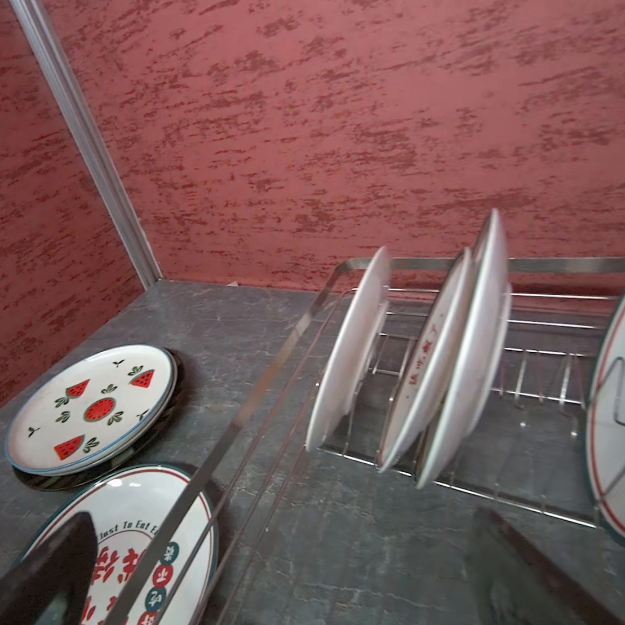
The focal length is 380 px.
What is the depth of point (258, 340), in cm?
56.6
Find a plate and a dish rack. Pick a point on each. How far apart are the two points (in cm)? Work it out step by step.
Plate: at (348, 362), depth ≈ 27.2 cm
Dish rack: at (340, 575), depth ≈ 29.4 cm
Gap in the image plane ≈ 15.7 cm
Depth gap = 29.4 - 27.2 = 2.2 cm
Total distance = √(gap in the image plane² + depth gap²) = √(15.7² + 2.2²) = 15.9 cm
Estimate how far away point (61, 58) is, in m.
0.65
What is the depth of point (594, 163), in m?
0.38
